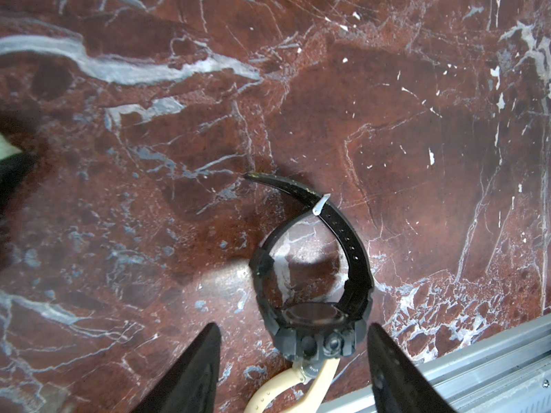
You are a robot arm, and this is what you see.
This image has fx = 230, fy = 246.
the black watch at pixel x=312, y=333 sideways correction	right 8 millimetres
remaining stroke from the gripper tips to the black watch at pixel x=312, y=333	15 millimetres
